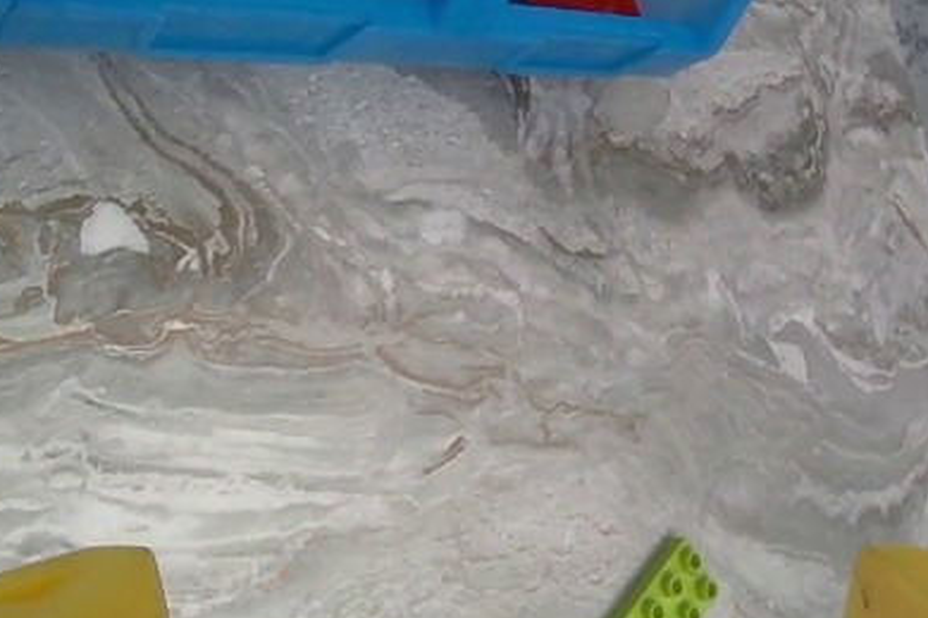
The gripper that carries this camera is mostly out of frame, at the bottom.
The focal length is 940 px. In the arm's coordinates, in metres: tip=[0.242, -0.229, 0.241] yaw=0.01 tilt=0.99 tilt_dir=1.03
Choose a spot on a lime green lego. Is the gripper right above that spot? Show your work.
Lime green lego: pixel (673, 592)
Where the gripper would land: (3, 587)
Gap right in the picture ≈ 0.266 m
Gap up in the picture ≈ -0.002 m
Picture right, in the arm's axes = (cos(yaw), sin(yaw)) = (cos(0.01), sin(0.01)) = (1.000, 0.010)
Picture up, in the arm's axes = (-sin(yaw), cos(yaw)) = (-0.010, 1.000)
Move = gap right × picture right + gap up × picture up = 0.266 × (1.000, 0.010) + (-0.002) × (-0.010, 1.000) = (0.266, 0.001) m
Goal = tip + move = (0.242, -0.229) + (0.266, 0.001) = (0.508, -0.228) m
Length of the move = √(0.266² + 0.001²) = 0.266 m
Lined up (within 0.02 m)? 0.266 ≥ 0.02, so no
